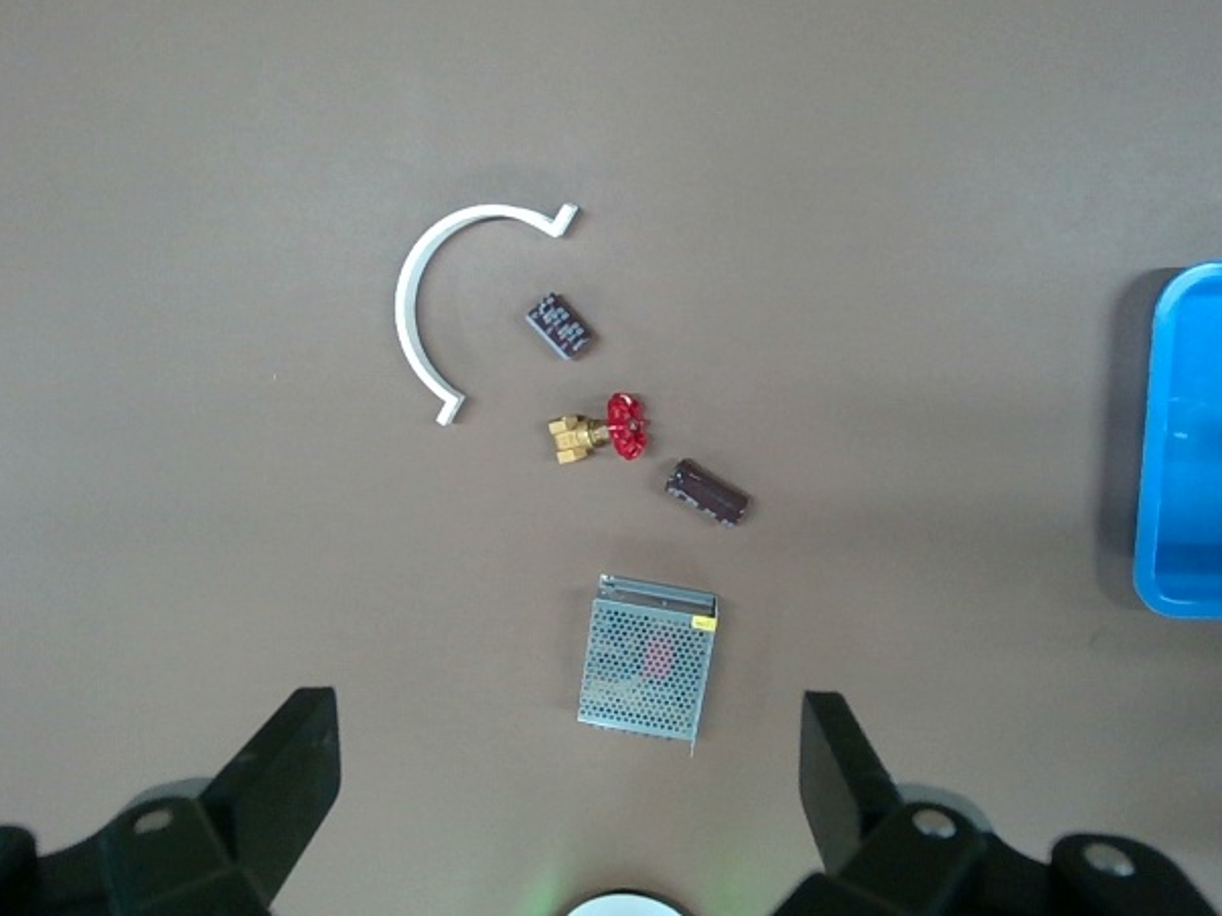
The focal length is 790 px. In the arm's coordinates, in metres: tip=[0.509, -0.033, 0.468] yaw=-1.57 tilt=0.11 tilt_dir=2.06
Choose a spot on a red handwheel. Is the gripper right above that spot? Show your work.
Red handwheel: pixel (627, 428)
Going straight down, the gripper lands at: (663, 433)
Offset right in the picture ~ -0.025 m
Offset up in the picture ~ 0.009 m
Picture right, in the arm's axes = (cos(yaw), sin(yaw)) = (cos(-1.57), sin(-1.57)) = (0.001, -1.000)
Picture up, in the arm's axes = (-sin(yaw), cos(yaw)) = (1.000, 0.001)
Move = offset right * picture right + offset up * picture up = -0.025 * (0.001, -1.000) + 0.009 * (1.000, 0.001) = (0.009, 0.025) m
Goal = tip + move = (0.509, -0.033) + (0.009, 0.025) = (0.518, -0.008) m
Length of the move = sqrt(0.009**2 + 0.025**2) = 0.027 m
Lined up (within 0.02 m)? 0.027 >= 0.02, so no
